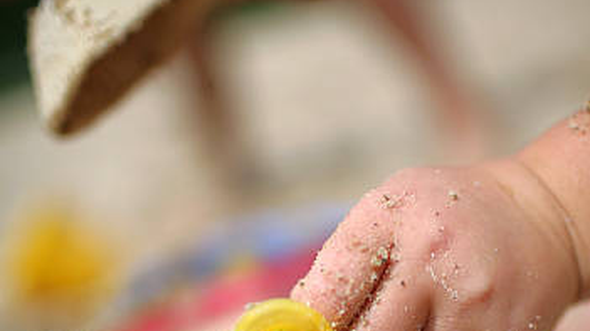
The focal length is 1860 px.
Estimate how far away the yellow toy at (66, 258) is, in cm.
122.0
